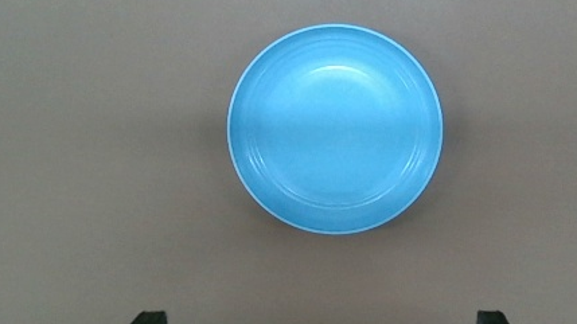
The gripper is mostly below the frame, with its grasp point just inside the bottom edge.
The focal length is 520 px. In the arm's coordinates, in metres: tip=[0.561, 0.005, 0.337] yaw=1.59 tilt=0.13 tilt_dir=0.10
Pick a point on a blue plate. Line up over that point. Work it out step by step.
Blue plate: pixel (335, 116)
Going straight down, the gripper lands at: (341, 113)
Gap right in the image ≈ -0.006 m
Gap up in the image ≈ -0.003 m
Image right, in the arm's axes = (cos(yaw), sin(yaw)) = (cos(1.59), sin(1.59)) = (-0.019, 1.000)
Image up, in the arm's axes = (-sin(yaw), cos(yaw)) = (-1.000, -0.019)
Move = gap right · image right + gap up · image up = -0.006 · (-0.019, 1.000) + (-0.003) · (-1.000, -0.019) = (0.003, -0.006) m
Target = tip + move = (0.561, 0.005) + (0.003, -0.006) = (0.564, -0.001) m
Length of the move = √(0.003² + (-0.006)²) = 0.007 m
Lined up before the move (within 0.02 m)? 0.007 < 0.02, so yes
